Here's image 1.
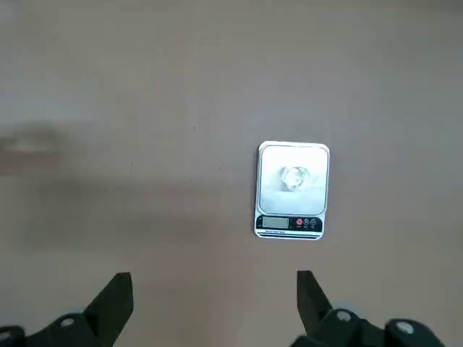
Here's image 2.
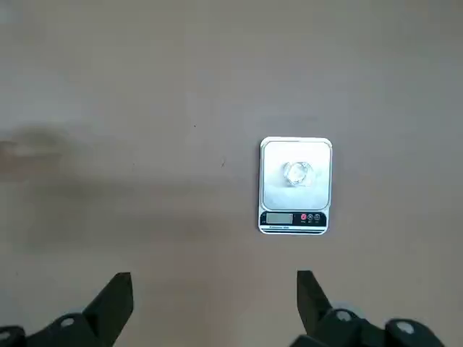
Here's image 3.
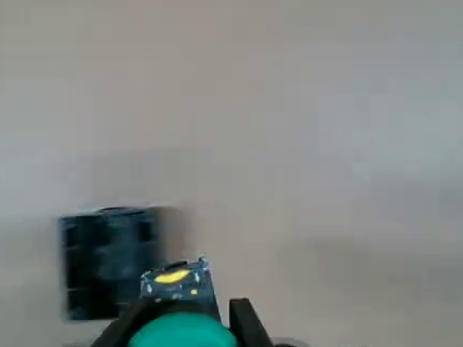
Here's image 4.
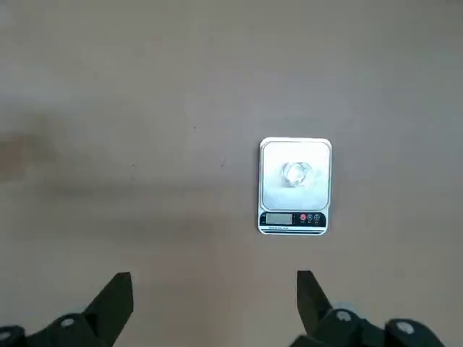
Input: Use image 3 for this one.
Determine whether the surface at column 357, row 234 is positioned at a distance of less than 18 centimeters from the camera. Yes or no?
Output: No
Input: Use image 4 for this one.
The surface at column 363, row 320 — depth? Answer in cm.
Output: 10.2 centimeters
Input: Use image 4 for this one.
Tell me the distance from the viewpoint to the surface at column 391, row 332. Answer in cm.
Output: 9.2 centimeters
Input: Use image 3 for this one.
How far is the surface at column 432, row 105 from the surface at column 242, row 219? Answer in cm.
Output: 16.9 centimeters
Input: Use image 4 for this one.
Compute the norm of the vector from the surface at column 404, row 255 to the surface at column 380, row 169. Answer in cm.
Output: 20.0 centimeters
